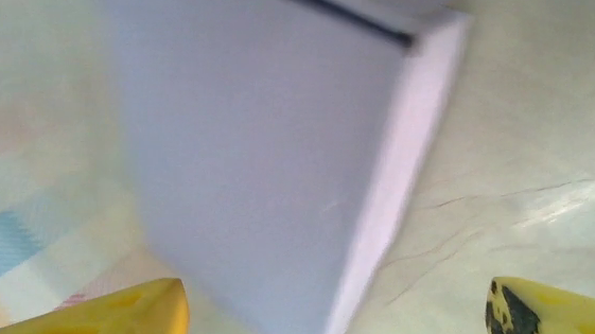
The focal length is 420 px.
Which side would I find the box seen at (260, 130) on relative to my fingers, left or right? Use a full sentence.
Relative to the gripper, the box seen at (260, 130) is on the left.
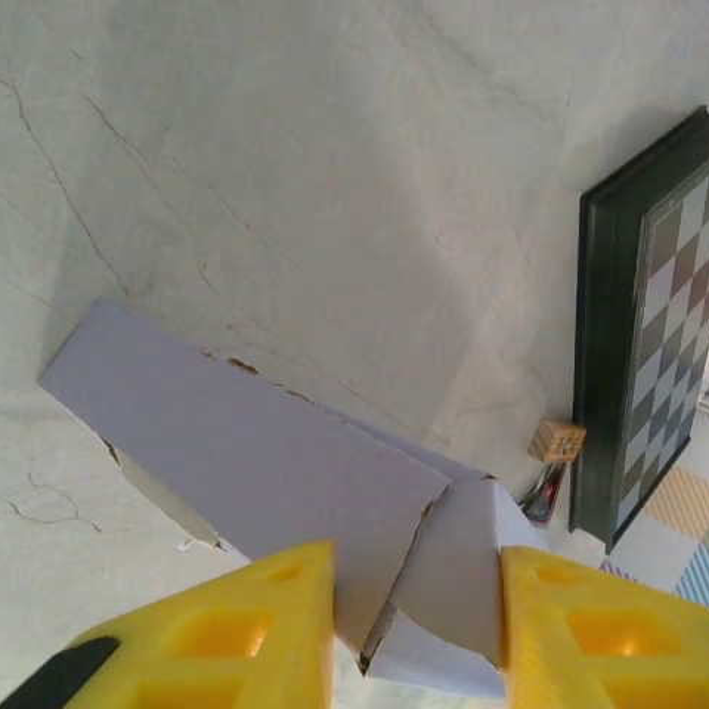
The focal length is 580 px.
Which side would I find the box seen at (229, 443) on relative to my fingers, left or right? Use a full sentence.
Relative to the gripper, the box seen at (229, 443) is on the left.
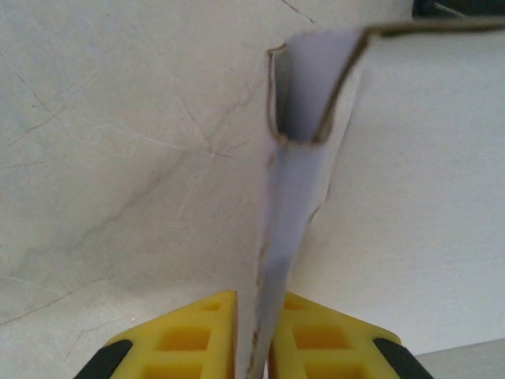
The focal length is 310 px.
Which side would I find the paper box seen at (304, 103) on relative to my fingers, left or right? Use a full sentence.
Relative to the gripper, the paper box seen at (304, 103) is on the right.
